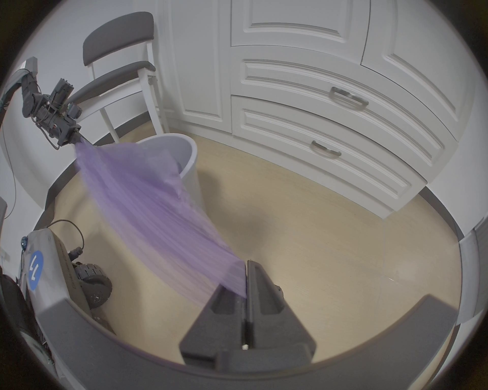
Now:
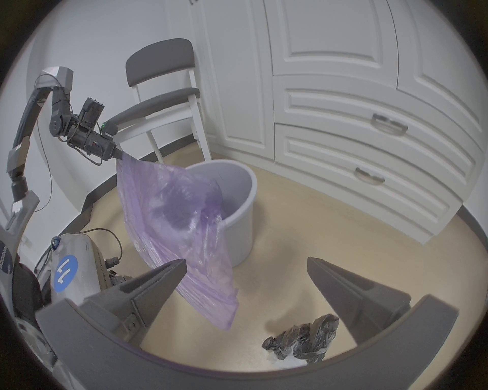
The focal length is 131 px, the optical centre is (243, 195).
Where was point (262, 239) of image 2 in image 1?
[218, 213]
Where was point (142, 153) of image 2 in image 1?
[98, 136]
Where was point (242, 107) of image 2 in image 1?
[199, 79]
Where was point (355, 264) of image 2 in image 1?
[311, 234]
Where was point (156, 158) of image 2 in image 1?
[112, 139]
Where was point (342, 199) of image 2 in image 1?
[299, 172]
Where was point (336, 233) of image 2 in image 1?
[292, 205]
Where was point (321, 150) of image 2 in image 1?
[277, 123]
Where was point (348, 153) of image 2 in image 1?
[304, 126]
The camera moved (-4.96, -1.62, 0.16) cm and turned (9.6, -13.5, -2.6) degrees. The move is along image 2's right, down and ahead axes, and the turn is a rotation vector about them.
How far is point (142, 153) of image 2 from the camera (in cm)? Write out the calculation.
In image 1: (98, 136)
Lens distortion: too large to triangulate
Depth ≈ 93.9 cm
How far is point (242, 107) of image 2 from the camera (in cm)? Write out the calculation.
In image 1: (199, 79)
Lens distortion: too large to triangulate
Depth ≈ 55.0 cm
